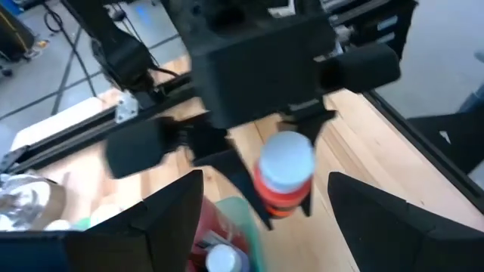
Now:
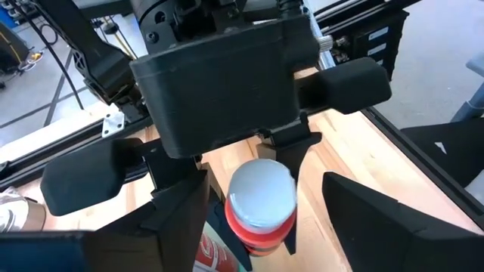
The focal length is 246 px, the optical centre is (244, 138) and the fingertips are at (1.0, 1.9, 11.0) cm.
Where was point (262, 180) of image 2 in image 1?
[286, 148]
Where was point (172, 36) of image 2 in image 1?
[208, 27]
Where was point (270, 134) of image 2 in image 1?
[291, 112]
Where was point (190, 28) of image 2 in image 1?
[223, 20]
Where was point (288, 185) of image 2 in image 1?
[307, 152]
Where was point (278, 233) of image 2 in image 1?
[297, 195]
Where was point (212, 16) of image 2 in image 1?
[243, 8]
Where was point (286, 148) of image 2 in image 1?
[305, 123]
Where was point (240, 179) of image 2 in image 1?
[268, 147]
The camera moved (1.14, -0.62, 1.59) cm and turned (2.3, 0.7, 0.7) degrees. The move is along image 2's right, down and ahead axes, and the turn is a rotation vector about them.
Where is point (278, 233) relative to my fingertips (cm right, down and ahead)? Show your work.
In image 1: (297, 195)
Lens distortion: small
Without the rotation = (297, 195) rotated by (-2.3, -0.7, -0.7) degrees = (295, 205)
Disparity in y = 205 - 233 = -28 px
Pixels from centre = 205 - 138 = 67 px
Depth = (focal length · move down - pixels from centre · move ahead) / disparity = (246 · (-0.62) - 67 · 1.59) / (-28) = (-152.52 - 106.53) / (-28) = -259.05 / (-28) = 9.3 cm
Right of the camera = (x - centre x) · depth / focal length = (278 - 244) · 9.3 / 246 = 1.3 cm
Down from the camera = (y - centre y) · depth / focal length = (233 - 138) · 9.3 / 246 = 3.6 cm
From the fingertips = (right, down, depth) - fingertips = (1.3, 3.6, 9.3) - (1.0, 1.9, 11.0) = (0.3, 1.7, -1.7) cm
Would closing now pinch that exact spot? maybe
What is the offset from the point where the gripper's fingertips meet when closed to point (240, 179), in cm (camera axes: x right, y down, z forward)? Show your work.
In image 1: (268, 147)
Lens distortion: small
Without the rotation = (268, 147) rotated by (-2.3, -0.7, -0.7) degrees = (265, 157)
Disparity in x = 265 - 240 = 25 px
Pixels from centre = 265 - 244 = 21 px
Depth = (focal length · move right - pixels from centre · move ahead) / disparity = (246 · 1.14 - 21 · 1.59) / 25 = (280.44 - 33.39) / 25 = 247.05 / 25 = 9.9 cm
Right of the camera = (x - centre x) · depth / focal length = (240 - 244) · 9.9 / 246 = -0.2 cm
Down from the camera = (y - centre y) · depth / focal length = (179 - 138) · 9.9 / 246 = 1.7 cm
From the fingertips = (right, down, depth) - fingertips = (-0.2, 1.7, 9.9) - (1.0, 1.9, 11.0) = (-1.2, -0.2, -1.1) cm
Would closing now pinch that exact spot? yes
